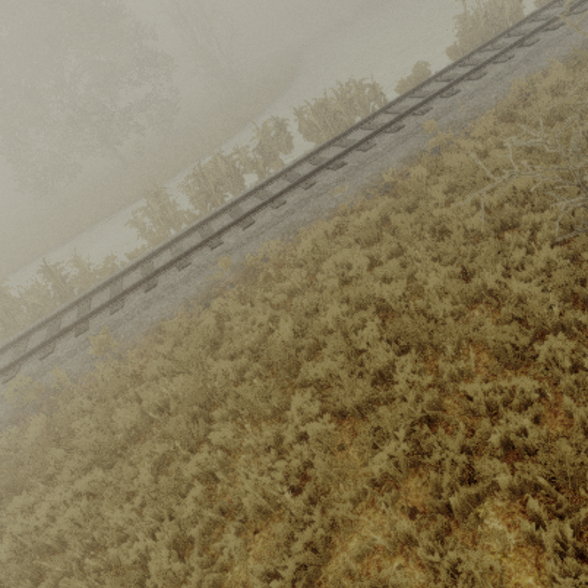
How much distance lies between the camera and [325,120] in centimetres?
1670

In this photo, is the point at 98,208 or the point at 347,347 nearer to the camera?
the point at 347,347

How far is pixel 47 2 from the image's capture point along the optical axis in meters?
23.9

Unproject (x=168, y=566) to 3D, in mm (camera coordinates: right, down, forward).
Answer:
(-1470, 3195, 5738)

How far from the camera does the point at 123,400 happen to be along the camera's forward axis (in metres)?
9.25

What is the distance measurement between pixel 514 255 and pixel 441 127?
610 cm

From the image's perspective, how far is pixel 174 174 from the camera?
26141 mm

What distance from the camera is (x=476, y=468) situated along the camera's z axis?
5.16 m

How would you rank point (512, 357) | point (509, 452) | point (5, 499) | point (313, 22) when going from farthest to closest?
point (313, 22), point (5, 499), point (512, 357), point (509, 452)

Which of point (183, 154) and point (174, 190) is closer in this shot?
point (174, 190)

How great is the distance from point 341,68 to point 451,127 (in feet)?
67.1

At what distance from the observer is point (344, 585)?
4513 millimetres

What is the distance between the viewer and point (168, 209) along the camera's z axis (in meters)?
16.9

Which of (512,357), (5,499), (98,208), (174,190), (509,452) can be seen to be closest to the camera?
(509,452)

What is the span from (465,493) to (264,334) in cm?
498

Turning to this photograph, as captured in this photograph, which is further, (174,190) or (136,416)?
(174,190)

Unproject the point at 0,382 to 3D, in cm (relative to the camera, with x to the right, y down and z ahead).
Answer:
(-723, 214, 1180)

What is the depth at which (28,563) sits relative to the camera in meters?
7.07

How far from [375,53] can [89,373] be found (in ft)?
85.9

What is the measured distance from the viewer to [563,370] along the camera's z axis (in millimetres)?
5631

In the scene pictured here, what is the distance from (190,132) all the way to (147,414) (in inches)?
1038

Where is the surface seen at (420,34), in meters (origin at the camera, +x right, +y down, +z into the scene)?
(7.48, -15.38, 26.68)

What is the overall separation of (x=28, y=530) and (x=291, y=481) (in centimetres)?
459
